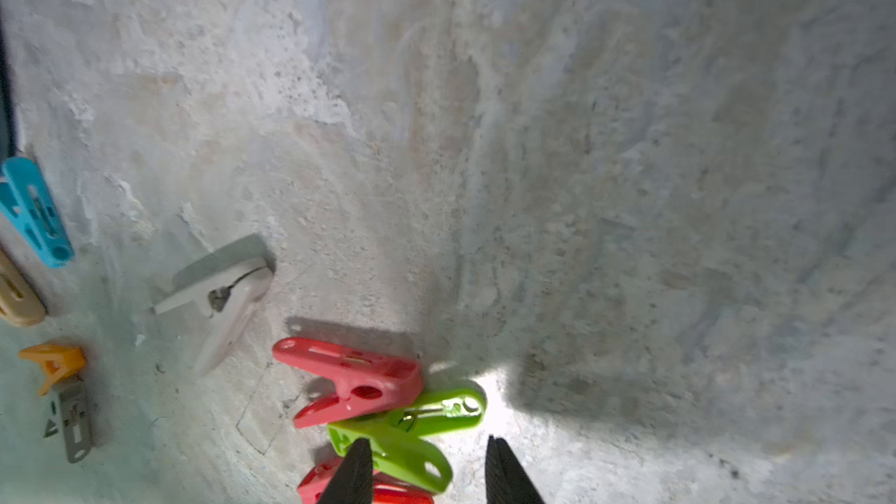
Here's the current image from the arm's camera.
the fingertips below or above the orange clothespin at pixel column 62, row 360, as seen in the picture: below
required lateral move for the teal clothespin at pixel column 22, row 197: left
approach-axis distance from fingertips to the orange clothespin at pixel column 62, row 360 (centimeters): 8.4
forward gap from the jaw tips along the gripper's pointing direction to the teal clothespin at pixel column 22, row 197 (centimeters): 9.4
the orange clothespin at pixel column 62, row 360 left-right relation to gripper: left
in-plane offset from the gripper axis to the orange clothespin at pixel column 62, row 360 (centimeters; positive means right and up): [-20.0, -4.3]
